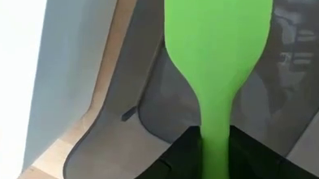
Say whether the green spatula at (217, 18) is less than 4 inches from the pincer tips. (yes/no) yes
